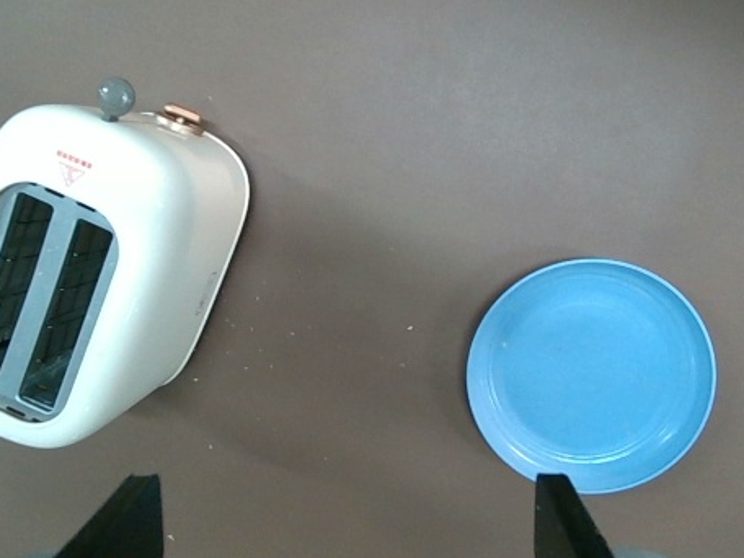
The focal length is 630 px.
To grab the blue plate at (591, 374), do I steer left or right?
right
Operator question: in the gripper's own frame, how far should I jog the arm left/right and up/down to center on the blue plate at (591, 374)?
7.1 inches to the right, 3.0 inches down
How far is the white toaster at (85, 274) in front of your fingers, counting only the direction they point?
10.3 inches
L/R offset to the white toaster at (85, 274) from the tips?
7.7 inches to the left
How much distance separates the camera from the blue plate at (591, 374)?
21.0 inches
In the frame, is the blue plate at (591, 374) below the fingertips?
no
